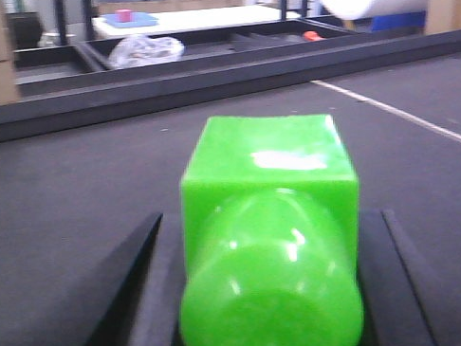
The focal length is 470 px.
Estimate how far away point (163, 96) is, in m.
1.118
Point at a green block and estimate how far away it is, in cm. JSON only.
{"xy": [270, 182], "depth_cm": 9.6}
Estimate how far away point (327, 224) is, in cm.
9.1
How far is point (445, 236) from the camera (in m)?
0.677
